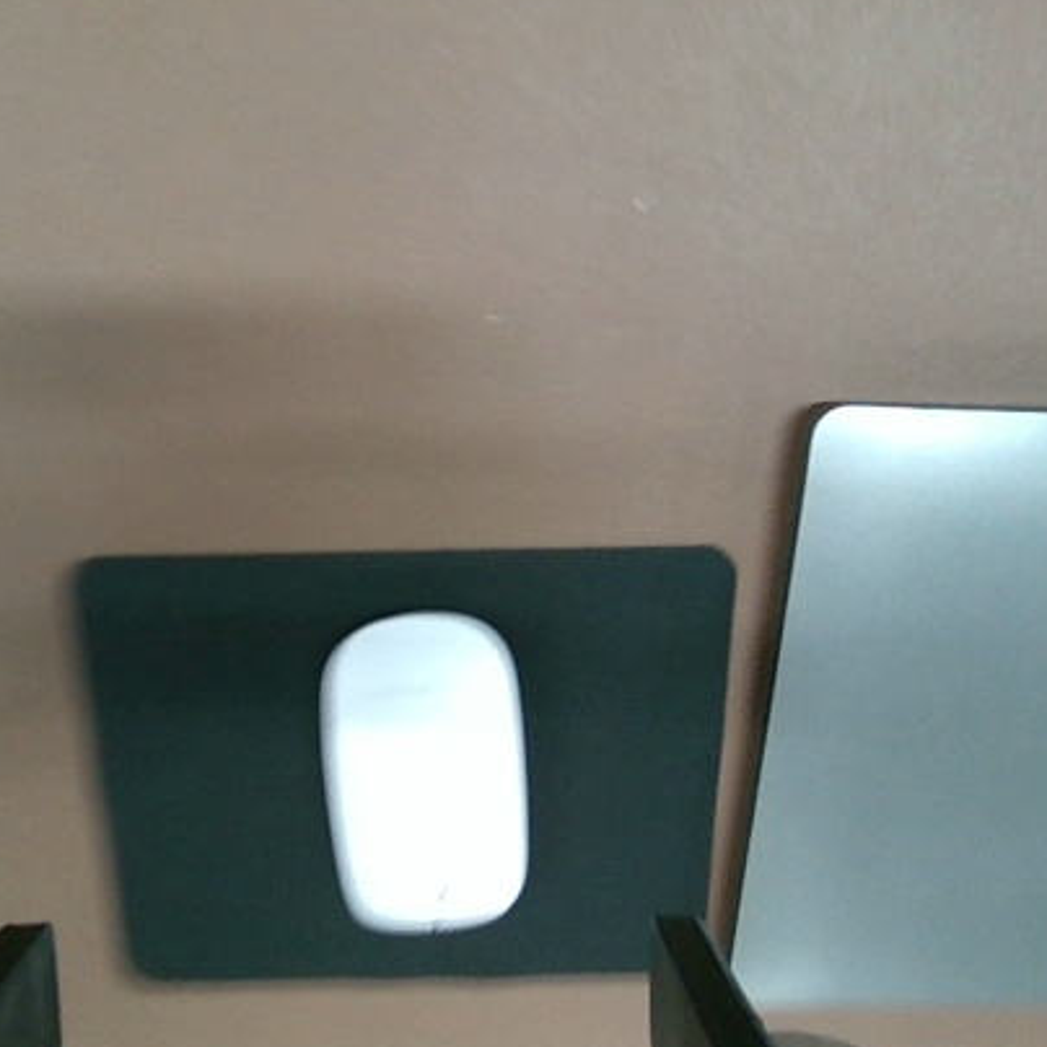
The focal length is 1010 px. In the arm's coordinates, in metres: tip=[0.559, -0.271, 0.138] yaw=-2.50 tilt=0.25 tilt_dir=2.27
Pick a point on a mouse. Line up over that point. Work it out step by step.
Mouse: pixel (421, 765)
Spot straight below the gripper: (380, 597)
Error right in the picture ≈ 0.011 m
Error up in the picture ≈ -0.052 m
Picture right, in the arm's axes = (cos(yaw), sin(yaw)) = (cos(-2.50), sin(-2.50)) = (-0.801, -0.598)
Picture up, in the arm's axes = (-sin(yaw), cos(yaw)) = (0.598, -0.801)
Move = error right × picture right + error up × picture up = 0.011 × (-0.801, -0.598) + (-0.052) × (0.598, -0.801) = (-0.040, 0.035) m
Goal = tip + move = (0.559, -0.271) + (-0.040, 0.035) = (0.519, -0.236) m
Distance to move = √((-0.040)² + 0.035²) = 0.053 m
Lined up to begin with (within 0.02 m)? 0.053 ≥ 0.02, so no
